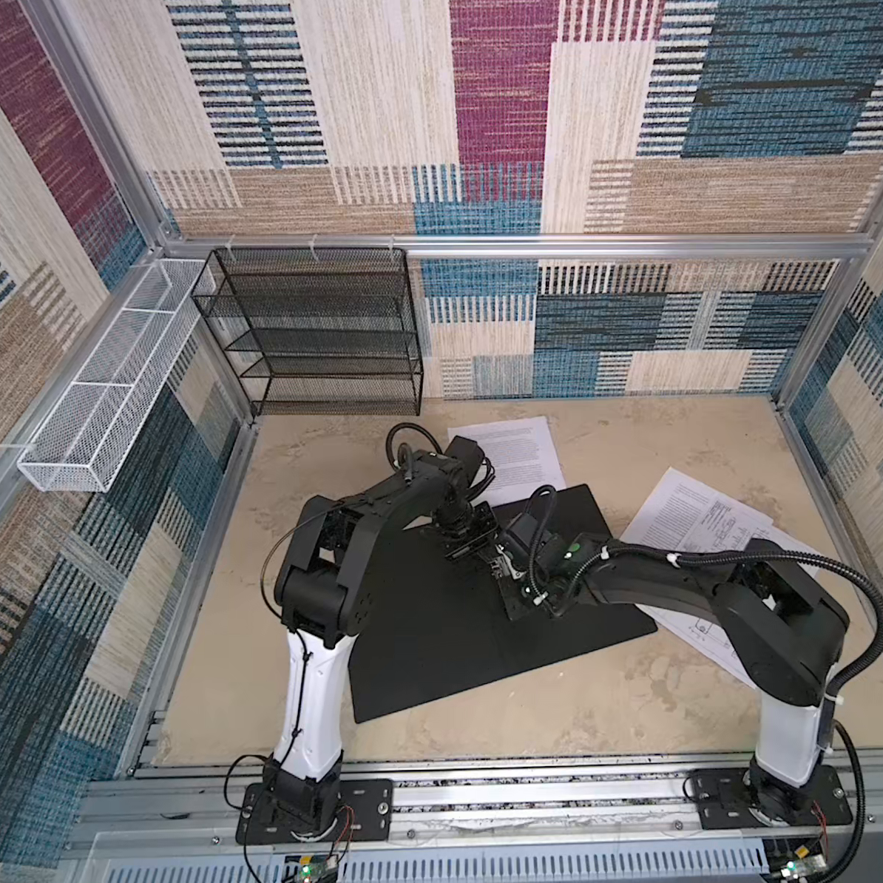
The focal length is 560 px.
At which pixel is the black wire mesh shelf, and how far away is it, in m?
(305, 331), 1.126 m
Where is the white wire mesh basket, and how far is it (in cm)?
(89, 439), 72.0 cm
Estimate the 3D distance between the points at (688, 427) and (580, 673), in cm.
59.1
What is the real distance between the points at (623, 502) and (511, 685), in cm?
39.8
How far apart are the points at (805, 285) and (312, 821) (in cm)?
117.9
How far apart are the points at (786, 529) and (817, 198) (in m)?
0.570
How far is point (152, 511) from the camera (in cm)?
93.3
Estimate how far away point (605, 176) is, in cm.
89.6
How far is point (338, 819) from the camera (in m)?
0.735
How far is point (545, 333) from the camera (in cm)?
114.9
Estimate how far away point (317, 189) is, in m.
0.898
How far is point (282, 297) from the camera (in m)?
1.058
